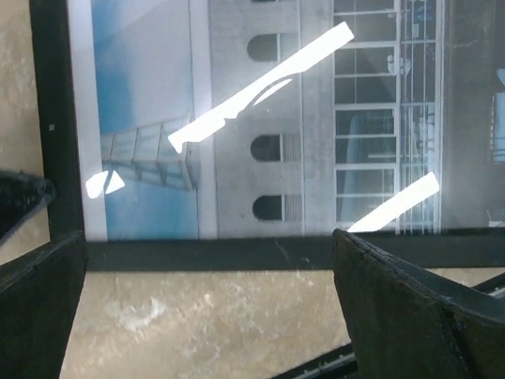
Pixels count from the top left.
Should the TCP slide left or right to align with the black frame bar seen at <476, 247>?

right

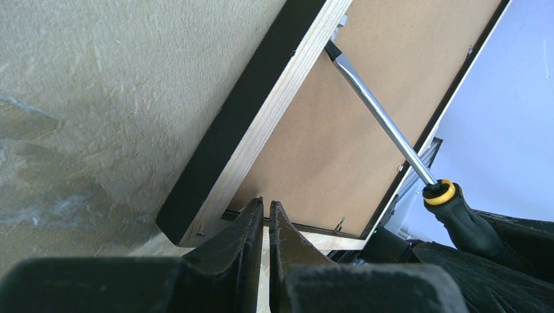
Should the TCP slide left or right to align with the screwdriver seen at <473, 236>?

right

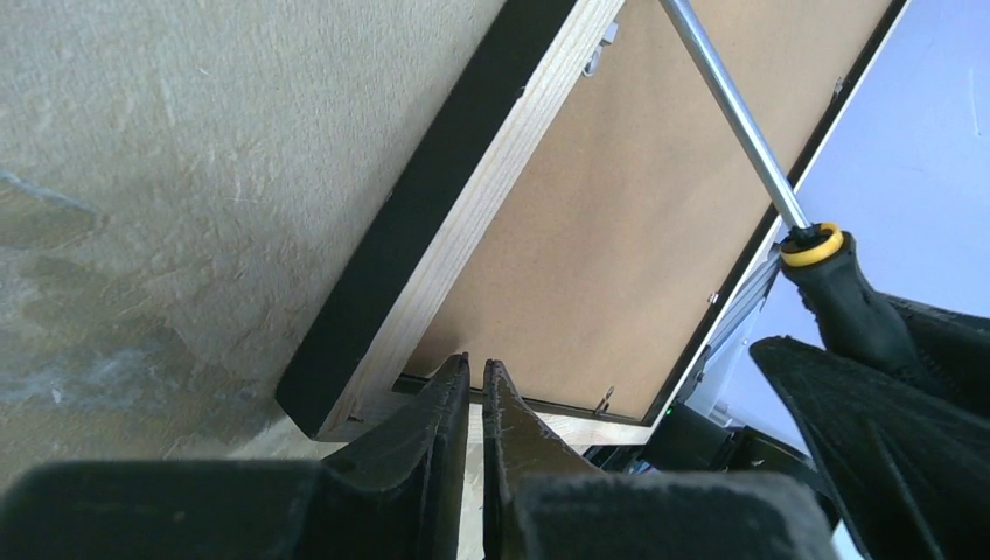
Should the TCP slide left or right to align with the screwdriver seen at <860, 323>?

right

